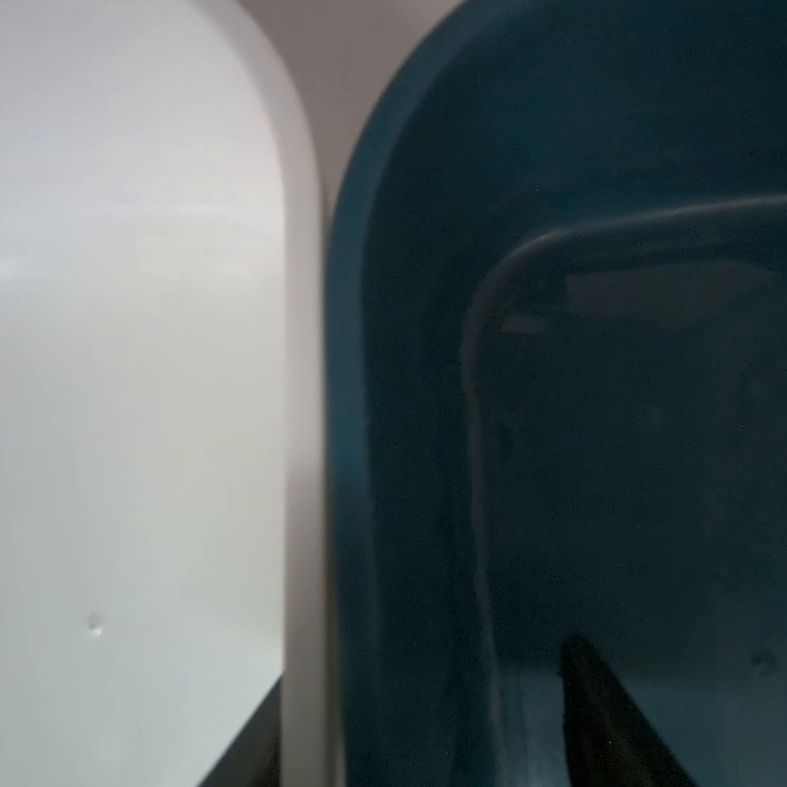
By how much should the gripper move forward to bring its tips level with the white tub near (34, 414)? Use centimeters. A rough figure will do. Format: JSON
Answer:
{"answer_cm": 4}
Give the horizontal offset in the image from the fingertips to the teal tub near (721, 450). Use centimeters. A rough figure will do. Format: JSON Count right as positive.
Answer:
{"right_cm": 7}
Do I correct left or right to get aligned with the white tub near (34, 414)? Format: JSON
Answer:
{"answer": "left"}
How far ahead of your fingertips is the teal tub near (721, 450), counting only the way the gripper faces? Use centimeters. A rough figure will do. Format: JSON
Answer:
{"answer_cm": 4}
